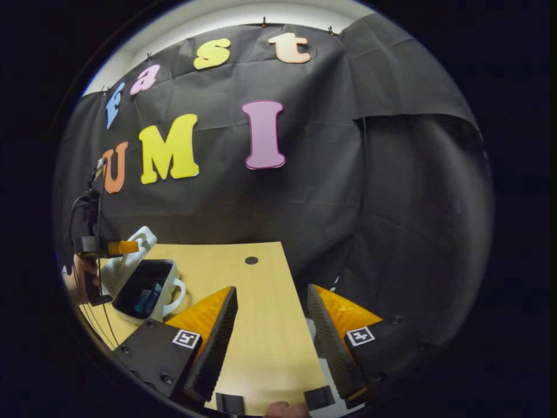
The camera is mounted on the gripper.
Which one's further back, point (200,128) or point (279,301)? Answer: point (200,128)
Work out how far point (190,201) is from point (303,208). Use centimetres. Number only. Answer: 52.5
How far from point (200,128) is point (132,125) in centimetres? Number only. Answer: 36.9
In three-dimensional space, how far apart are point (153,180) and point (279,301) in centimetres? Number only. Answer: 78.9
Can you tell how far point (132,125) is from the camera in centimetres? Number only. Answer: 62.2
